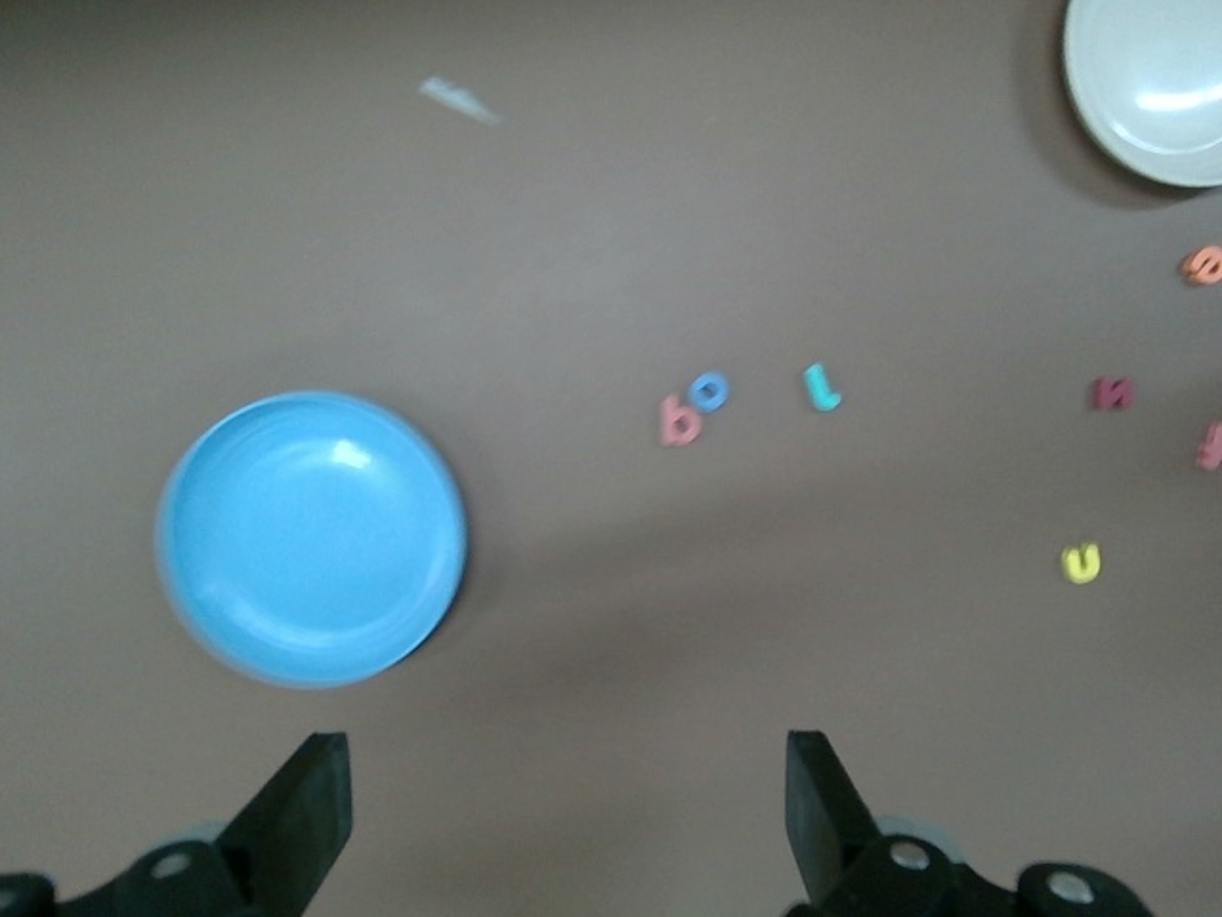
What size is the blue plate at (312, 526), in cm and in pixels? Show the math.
Real size: about 20.3 cm
Opposite edges: (177, 607), (447, 472)
Size in pixels = sqrt((447 - 177)^2 + (607 - 472)^2) = 302 px
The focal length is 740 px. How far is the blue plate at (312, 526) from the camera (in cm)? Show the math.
Distance = focal length * real size / size in pixels = 740 * 20.3 / 302 = 49.7 cm
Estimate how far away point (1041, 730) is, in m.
0.561
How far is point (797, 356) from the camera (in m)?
0.526
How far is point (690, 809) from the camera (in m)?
0.550
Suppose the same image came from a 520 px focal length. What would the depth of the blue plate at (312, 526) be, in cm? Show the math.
Distance = focal length * real size / size in pixels = 520 * 20.3 / 302 = 35.0 cm
